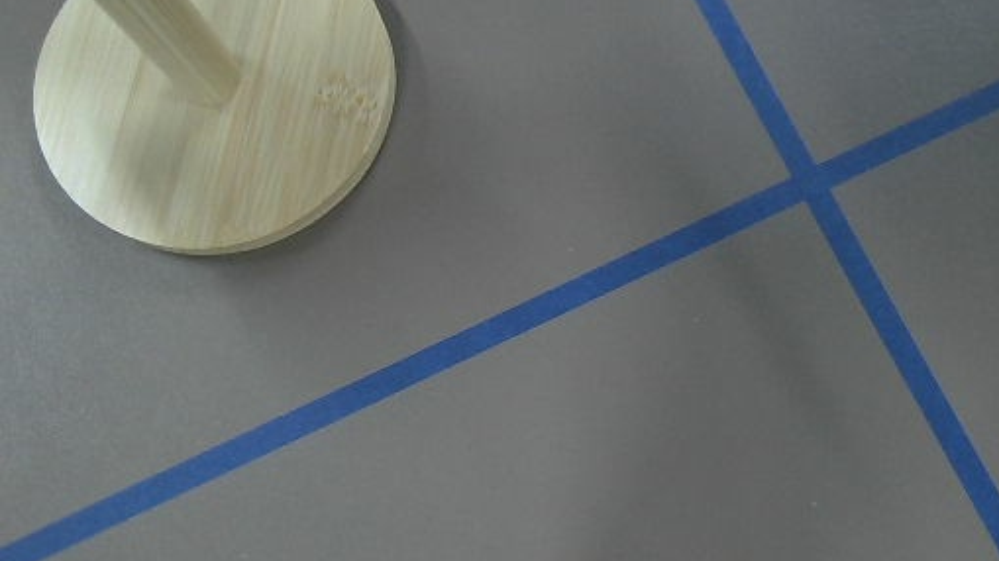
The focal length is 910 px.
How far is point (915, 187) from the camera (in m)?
0.34
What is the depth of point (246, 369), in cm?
31.9
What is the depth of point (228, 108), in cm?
32.4
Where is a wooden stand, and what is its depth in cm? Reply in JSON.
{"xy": [216, 77], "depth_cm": 31.2}
